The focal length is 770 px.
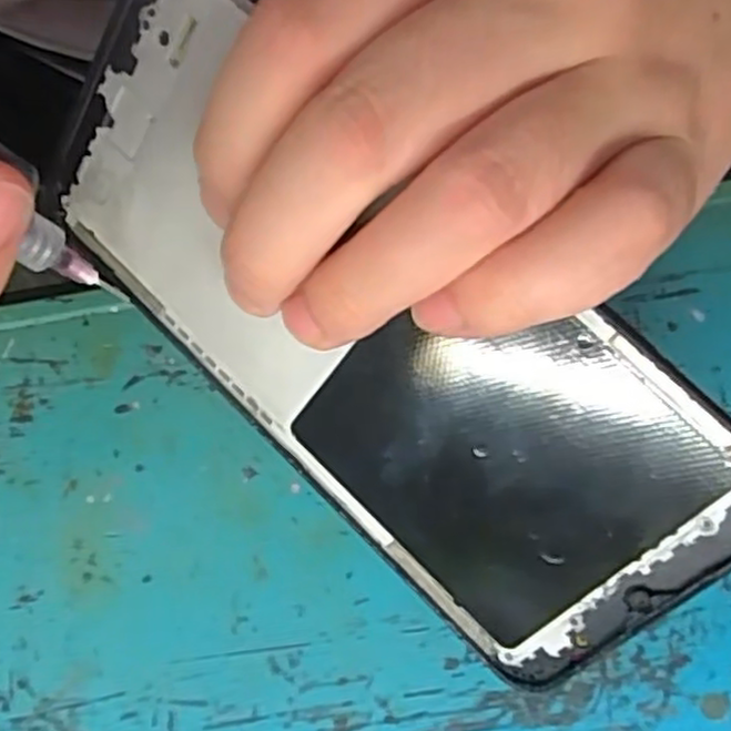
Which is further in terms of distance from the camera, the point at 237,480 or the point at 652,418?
the point at 237,480

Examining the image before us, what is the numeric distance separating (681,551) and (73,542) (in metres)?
0.13

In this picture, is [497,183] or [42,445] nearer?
[497,183]

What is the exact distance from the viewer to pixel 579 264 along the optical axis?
12.2 cm

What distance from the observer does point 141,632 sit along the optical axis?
17.3cm

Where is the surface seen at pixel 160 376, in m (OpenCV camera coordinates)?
(-0.048, 0.002, 0.183)

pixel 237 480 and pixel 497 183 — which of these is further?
pixel 237 480

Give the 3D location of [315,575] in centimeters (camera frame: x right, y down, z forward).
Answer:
(-1.1, 4.6, 17.4)

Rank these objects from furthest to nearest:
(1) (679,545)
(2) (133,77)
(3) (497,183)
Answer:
(2) (133,77) > (1) (679,545) > (3) (497,183)

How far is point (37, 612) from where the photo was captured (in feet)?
0.57

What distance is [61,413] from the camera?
182mm

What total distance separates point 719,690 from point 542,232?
0.11m

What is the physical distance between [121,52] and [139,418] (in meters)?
0.08

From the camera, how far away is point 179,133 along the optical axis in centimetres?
16.3

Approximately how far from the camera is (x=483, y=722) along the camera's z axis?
16.8 cm

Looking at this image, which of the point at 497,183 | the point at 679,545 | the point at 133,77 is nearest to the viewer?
the point at 497,183

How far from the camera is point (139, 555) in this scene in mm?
176

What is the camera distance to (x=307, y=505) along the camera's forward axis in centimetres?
17.6

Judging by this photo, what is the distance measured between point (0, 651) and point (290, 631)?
64mm

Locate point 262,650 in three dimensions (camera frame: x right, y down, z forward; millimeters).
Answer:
(-23, 62, 172)

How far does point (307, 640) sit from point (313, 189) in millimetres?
101

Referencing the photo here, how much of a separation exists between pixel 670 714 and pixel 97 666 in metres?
0.12

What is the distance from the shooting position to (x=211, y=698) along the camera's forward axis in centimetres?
17.1
